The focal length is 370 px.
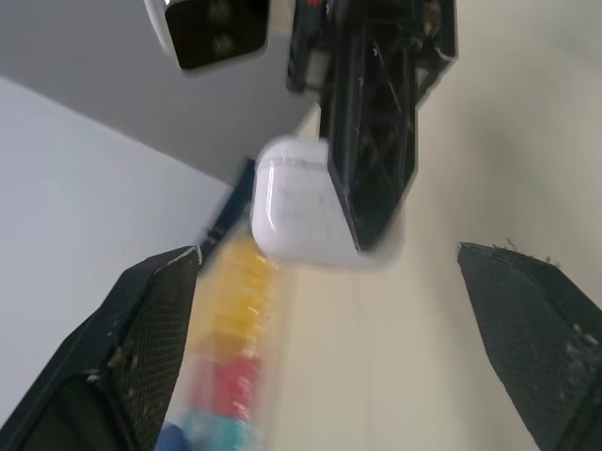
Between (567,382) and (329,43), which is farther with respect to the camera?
(329,43)

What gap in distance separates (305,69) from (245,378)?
418 millimetres

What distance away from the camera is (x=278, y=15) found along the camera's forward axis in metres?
0.150

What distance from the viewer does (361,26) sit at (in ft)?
0.366

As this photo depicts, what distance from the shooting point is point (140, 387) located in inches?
2.50

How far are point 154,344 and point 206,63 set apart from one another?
0.126 m

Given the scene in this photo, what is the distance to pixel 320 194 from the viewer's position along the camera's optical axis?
0.358ft

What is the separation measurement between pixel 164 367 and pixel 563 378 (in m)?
0.074

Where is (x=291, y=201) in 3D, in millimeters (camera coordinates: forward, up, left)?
(107, 7, 4)

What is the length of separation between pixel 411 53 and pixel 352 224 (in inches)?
2.29

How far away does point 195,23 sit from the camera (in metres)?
0.140

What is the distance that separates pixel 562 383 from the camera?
62mm

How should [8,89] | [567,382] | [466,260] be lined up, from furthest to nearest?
[8,89] → [466,260] → [567,382]

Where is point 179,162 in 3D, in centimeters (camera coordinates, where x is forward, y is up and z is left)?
(95.5, 16.4, 32.7)

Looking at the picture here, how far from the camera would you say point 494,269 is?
0.084 meters

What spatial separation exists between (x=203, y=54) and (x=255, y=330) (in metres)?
0.427

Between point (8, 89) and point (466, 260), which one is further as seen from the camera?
point (8, 89)

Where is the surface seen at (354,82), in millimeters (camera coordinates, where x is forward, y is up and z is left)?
(109, 43, -15)

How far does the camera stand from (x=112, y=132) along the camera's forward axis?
890 millimetres

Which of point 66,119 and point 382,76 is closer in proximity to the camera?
point 382,76

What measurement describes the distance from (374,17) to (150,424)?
0.399ft

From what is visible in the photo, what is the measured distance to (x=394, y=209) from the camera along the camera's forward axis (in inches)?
4.23

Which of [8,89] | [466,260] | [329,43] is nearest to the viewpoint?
[466,260]
